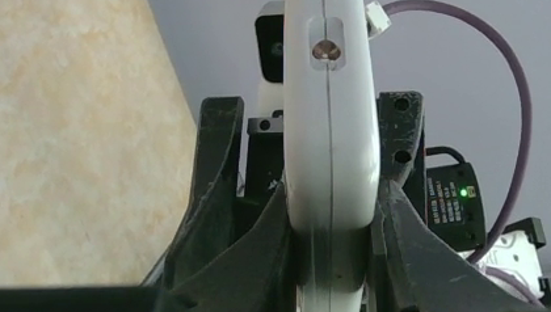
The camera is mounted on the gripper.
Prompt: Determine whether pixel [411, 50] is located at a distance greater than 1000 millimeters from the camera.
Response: No.

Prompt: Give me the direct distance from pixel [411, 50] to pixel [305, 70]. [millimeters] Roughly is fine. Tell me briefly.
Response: That's roughly 691 millimeters.

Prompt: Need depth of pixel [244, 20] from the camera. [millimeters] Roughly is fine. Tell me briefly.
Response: That's 797 millimeters.

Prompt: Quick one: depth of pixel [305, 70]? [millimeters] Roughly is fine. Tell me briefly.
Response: About 105 millimeters.

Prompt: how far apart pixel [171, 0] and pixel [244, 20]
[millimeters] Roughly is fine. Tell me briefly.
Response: ~108 millimeters

